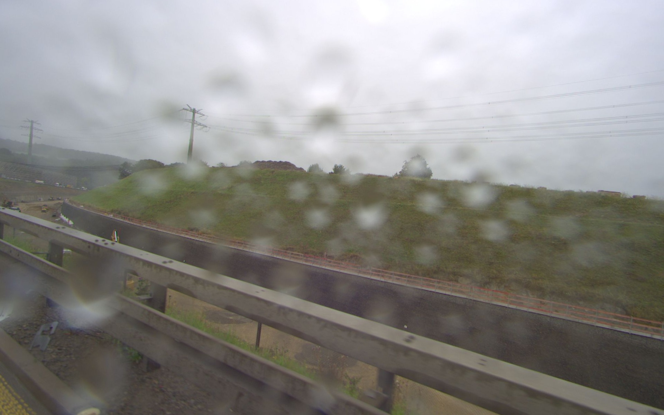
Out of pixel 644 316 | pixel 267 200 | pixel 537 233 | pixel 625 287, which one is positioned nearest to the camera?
pixel 644 316

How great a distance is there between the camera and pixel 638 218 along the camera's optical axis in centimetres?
4560

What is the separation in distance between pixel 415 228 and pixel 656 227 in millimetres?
28694

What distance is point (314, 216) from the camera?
65.1m

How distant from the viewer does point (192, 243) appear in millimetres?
69701

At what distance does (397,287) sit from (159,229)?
61448mm

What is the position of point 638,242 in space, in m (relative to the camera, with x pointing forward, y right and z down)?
(39.48, 35.30, 2.88)

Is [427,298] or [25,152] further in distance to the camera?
[427,298]

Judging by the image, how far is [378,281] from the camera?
4376cm

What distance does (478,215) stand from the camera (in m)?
51.5

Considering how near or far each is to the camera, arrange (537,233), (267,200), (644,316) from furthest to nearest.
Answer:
(267,200), (537,233), (644,316)

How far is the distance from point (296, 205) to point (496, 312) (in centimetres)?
4526

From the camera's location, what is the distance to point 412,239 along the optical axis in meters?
50.6

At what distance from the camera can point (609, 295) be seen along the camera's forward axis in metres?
34.6

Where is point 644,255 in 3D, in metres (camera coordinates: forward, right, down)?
(37.89, 34.56, 4.10)

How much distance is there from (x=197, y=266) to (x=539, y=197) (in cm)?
6211

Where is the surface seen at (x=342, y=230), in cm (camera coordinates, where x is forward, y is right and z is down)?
(5819, 152, 217)

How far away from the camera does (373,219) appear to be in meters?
58.7

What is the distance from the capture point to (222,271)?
62258 millimetres

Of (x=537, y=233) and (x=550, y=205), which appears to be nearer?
(x=537, y=233)

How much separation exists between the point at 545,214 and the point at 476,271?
18.4 meters

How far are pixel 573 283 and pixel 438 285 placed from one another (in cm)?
1416
